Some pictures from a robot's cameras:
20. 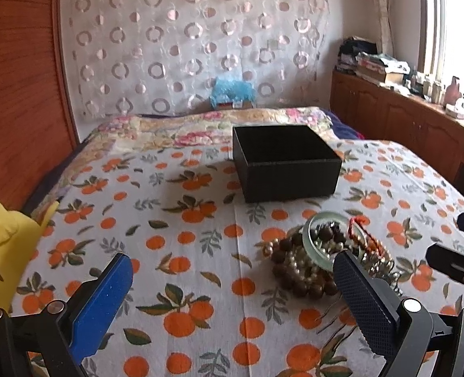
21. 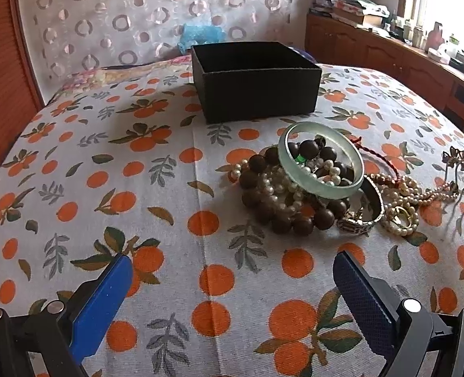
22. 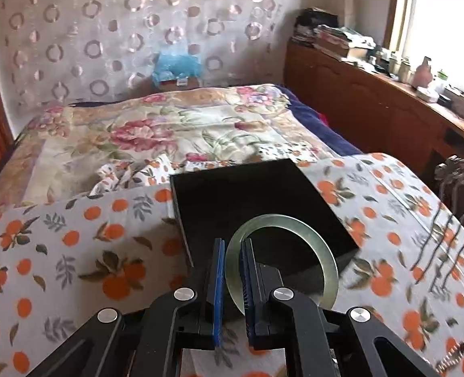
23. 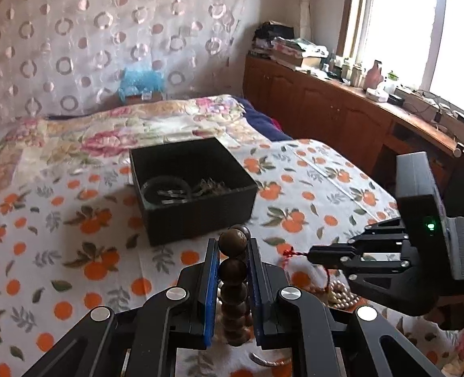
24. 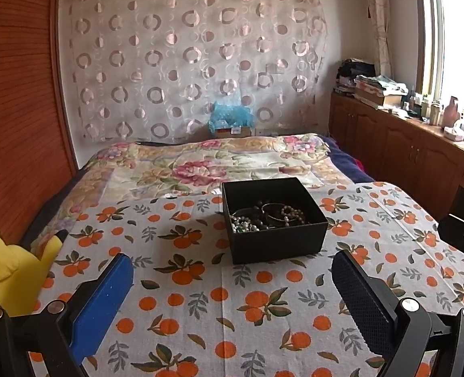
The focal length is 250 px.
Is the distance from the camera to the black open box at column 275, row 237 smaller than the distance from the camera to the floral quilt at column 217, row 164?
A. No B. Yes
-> B
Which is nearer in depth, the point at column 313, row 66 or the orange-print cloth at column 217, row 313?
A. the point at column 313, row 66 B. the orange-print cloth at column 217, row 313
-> B
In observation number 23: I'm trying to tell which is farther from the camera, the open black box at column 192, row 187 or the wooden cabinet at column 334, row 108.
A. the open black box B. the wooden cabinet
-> B
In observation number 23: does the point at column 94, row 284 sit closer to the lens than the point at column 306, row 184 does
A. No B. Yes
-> B
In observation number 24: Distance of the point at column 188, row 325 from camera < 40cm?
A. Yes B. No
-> A
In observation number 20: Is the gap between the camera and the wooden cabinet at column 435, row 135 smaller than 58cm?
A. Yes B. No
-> B
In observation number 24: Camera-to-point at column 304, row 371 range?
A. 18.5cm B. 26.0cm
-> A
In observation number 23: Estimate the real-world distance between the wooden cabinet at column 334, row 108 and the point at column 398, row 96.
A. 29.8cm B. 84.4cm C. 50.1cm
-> C
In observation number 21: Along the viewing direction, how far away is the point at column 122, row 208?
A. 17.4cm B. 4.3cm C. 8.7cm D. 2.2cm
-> A
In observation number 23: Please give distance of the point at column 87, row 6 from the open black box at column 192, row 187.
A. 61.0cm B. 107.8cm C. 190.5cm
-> C
